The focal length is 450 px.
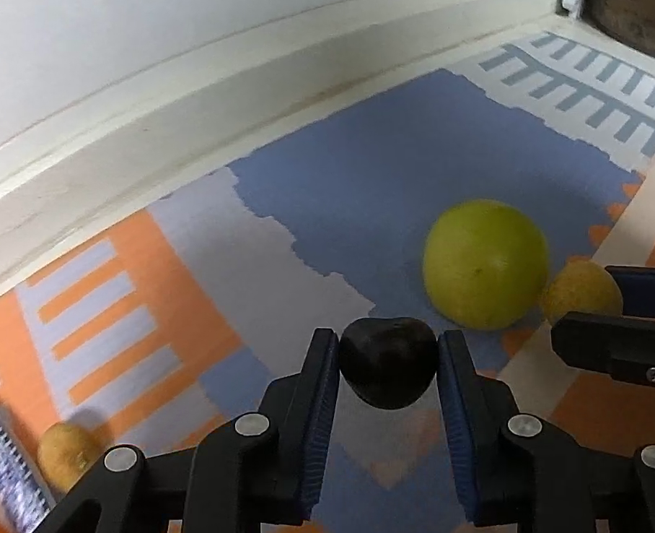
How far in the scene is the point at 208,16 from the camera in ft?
0.731

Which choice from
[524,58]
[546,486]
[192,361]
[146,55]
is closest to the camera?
[546,486]

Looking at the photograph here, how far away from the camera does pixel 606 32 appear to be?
39.9 centimetres

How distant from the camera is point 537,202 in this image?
0.216 meters

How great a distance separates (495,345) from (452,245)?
0.160 ft

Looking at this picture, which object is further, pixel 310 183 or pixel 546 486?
pixel 310 183

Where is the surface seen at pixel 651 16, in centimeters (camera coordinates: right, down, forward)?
(34.7, -27.0, 32.9)

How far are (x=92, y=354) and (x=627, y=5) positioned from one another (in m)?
0.569

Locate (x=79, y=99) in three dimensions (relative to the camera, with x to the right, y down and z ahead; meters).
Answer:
(-0.138, -0.086, 0.202)

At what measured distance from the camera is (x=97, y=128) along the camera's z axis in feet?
0.695

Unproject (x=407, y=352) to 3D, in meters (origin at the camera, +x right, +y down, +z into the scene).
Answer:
(0.021, 0.023, 0.116)

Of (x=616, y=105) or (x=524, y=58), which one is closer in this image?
(x=616, y=105)

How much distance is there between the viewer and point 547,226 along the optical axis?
0.670 ft

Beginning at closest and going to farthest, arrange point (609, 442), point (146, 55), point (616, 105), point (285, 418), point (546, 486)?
point (546, 486) < point (285, 418) < point (609, 442) < point (146, 55) < point (616, 105)

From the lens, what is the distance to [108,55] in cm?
19.9

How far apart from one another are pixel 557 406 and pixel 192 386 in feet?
0.454

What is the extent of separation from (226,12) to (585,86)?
0.947 ft

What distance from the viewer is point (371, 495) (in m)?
0.133

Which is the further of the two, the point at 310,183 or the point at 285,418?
the point at 310,183

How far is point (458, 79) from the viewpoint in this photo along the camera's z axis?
12.00 inches

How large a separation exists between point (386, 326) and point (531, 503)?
66 mm

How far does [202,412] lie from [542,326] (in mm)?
139

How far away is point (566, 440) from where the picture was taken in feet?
0.229
